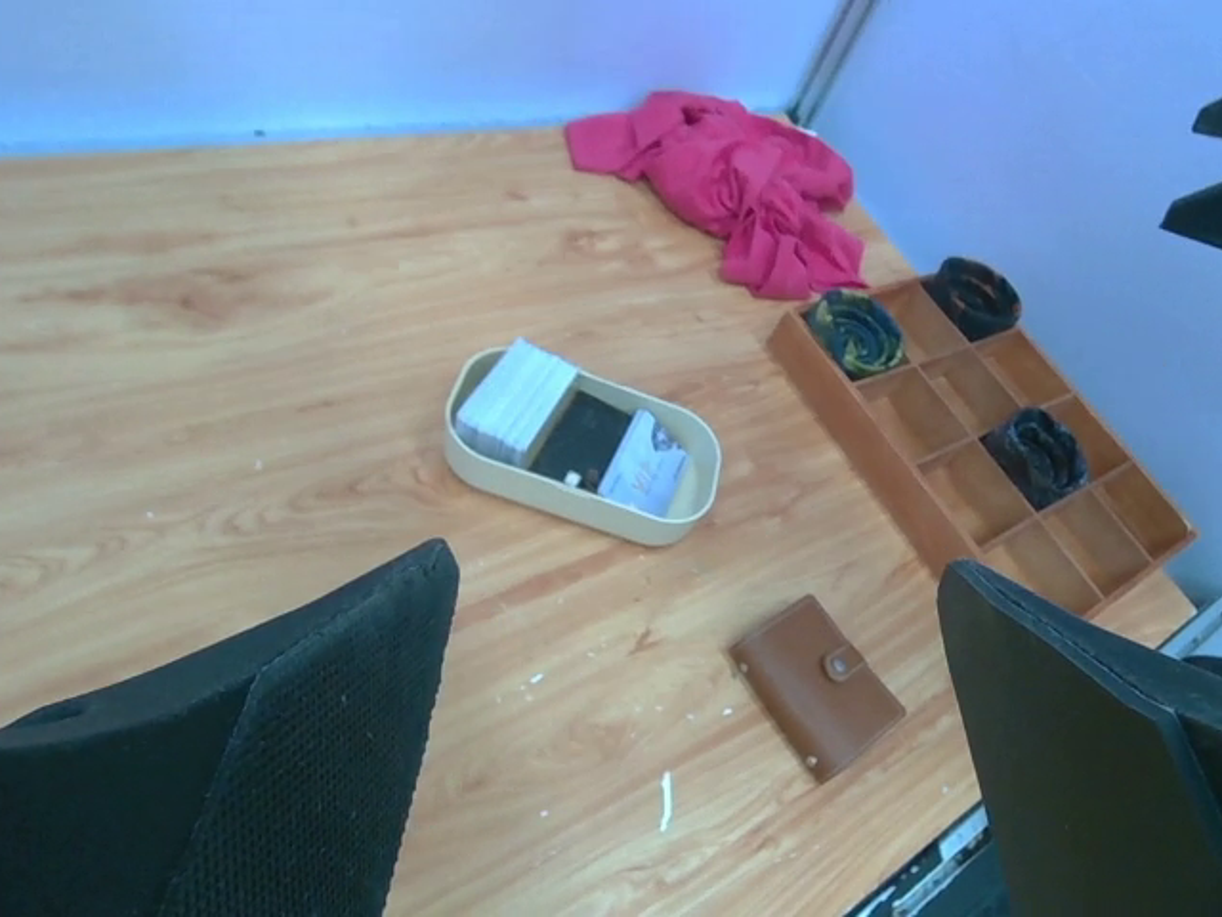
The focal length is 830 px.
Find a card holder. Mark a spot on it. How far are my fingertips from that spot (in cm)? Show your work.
Where the fingertips would meet: pixel (699, 570), depth ~ 14.9 cm
Card holder: pixel (833, 707), depth ~ 54.3 cm
Ahead = object depth - fingertip depth = 54.3 - 14.9 = 39.4 cm
Right of the fingertips ~ 8.6 cm
Down from the fingertips ~ 14.0 cm
Total distance = sqrt(ahead**2 + right**2 + down**2) = sqrt(39.4**2 + 8.6**2 + 14.0**2) = 42.7 cm
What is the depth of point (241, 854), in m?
0.079
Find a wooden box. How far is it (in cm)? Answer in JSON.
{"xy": [905, 419], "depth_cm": 73.4}
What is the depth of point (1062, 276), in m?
0.840
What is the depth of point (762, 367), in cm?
73.1
